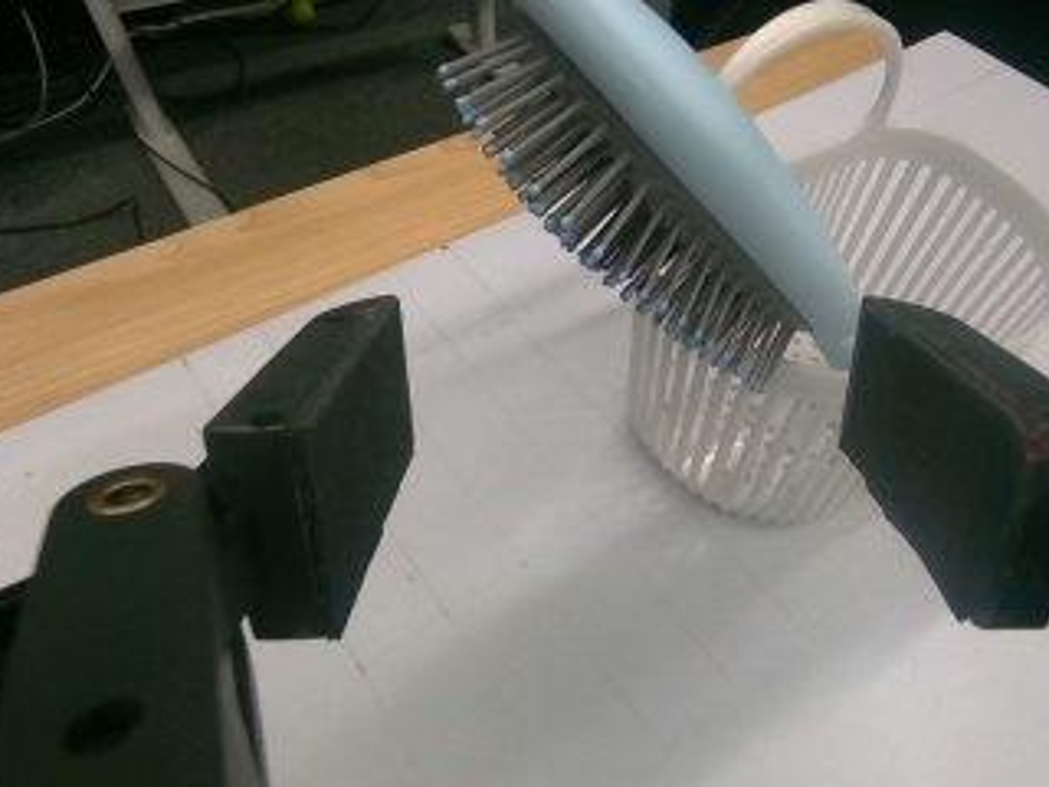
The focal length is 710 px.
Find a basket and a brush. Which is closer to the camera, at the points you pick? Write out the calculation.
Basket: pixel (952, 244), depth: about 26.4 cm
Brush: pixel (624, 142), depth: about 12.4 cm
Compare the depths: 12.4 < 26.4
Answer: brush
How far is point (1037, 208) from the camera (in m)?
0.234
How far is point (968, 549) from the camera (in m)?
0.085
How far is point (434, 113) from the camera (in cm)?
155.9
